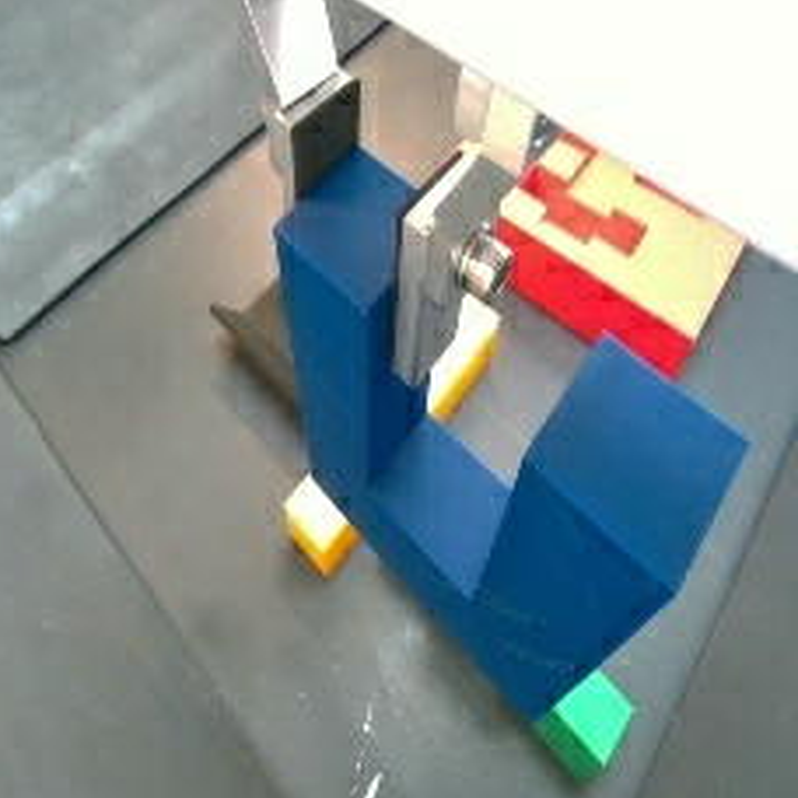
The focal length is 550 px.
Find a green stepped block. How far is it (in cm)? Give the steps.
Pixel: (586, 729)
Edges: (559, 755), (624, 696)
Size in pixels = sqrt((624 - 559)^2 + (755 - 696)^2) = 88 px
True size: about 4.7 cm
Distance from the camera = focal length * true size / size in pixels = 550 * 4.7 / 88 = 29.4 cm
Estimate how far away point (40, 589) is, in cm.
34.2
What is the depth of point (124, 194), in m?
0.548
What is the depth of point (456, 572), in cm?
16.0
